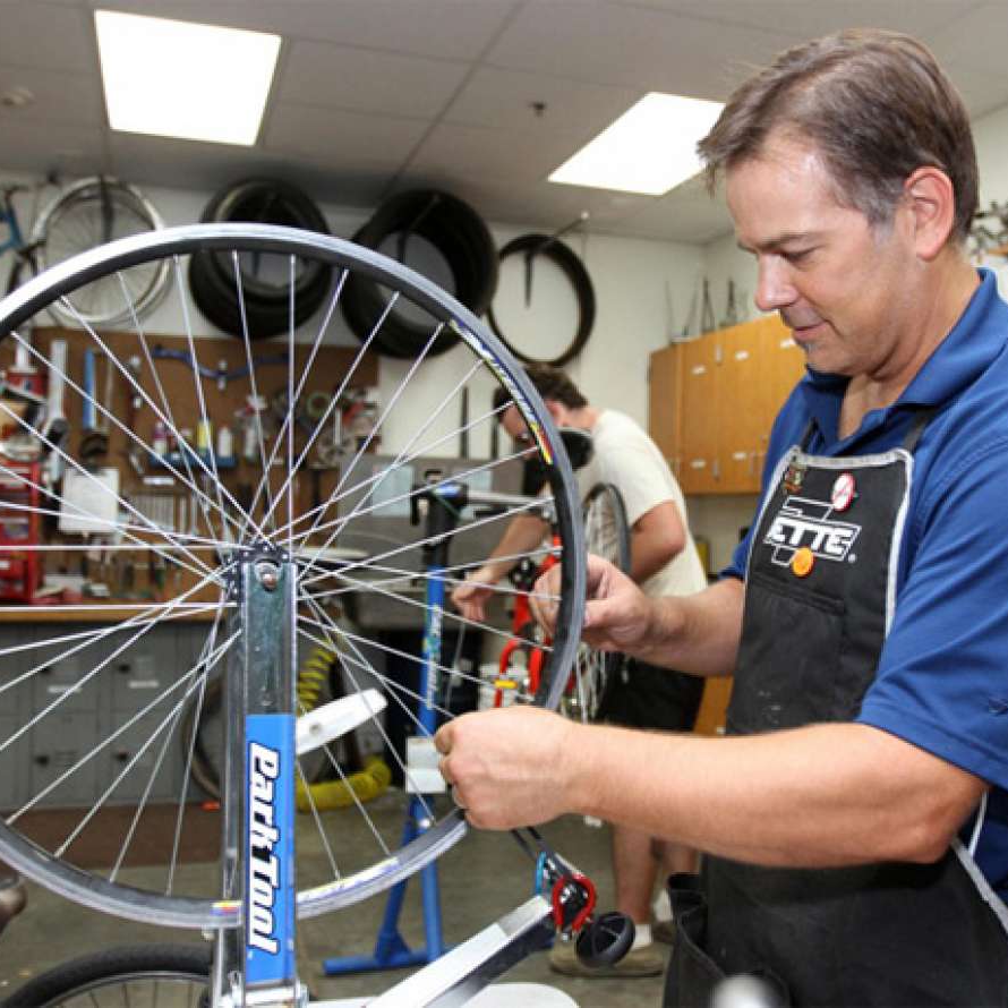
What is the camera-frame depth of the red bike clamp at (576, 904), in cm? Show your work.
Edges: (573, 873), (573, 933)
Real size across the line of sight ≈ 5.3 cm
Apparent size = 933 − 873 = 60 px
Focal length ≈ 1000 px
Depth = focal length × real size / apparent size = 1000 × 5.3 / 60 = 88.3 cm
